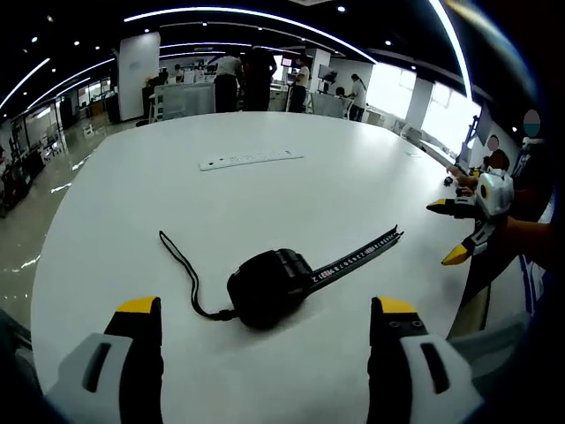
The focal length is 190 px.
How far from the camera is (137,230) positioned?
0.843 ft

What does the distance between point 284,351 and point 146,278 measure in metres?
0.202

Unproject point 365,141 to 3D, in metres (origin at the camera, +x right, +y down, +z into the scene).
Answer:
(0.494, -0.404, 0.868)

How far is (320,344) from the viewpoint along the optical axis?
0.578ft

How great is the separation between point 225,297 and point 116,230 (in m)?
0.242

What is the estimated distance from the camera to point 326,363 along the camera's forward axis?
0.157m

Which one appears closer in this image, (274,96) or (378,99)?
(274,96)

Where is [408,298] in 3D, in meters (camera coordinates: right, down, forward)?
(0.216, 0.133, 0.223)

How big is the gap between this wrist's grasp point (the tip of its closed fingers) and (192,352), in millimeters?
138

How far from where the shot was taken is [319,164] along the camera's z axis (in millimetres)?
513

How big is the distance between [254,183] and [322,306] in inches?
11.06

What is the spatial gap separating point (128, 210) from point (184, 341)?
271 mm

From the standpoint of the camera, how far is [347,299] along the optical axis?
0.733ft

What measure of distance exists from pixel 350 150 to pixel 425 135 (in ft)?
16.783

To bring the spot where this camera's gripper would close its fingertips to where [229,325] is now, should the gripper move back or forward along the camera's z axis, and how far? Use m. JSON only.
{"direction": "forward", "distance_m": 0.069}

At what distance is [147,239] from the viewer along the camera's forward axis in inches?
9.77

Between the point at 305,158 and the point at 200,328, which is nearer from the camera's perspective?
the point at 200,328

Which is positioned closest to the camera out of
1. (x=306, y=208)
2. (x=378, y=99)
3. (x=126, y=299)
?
(x=126, y=299)

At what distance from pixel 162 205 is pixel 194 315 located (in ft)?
0.717

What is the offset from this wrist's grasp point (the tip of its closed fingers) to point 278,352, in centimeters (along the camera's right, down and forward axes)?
(0.0, 9.2, 5.2)

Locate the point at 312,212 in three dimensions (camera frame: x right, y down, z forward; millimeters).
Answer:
(72, -7, 347)

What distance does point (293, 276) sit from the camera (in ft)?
0.537

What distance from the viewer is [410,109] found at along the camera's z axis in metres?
3.695

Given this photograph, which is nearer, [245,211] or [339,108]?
[245,211]

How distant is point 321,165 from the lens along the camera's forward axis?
51.2 centimetres

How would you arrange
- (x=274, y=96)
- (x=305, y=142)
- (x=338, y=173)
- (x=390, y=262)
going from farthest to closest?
(x=274, y=96) → (x=305, y=142) → (x=338, y=173) → (x=390, y=262)

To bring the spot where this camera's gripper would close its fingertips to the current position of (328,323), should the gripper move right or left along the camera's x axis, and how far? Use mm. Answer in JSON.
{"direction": "right", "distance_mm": 63}
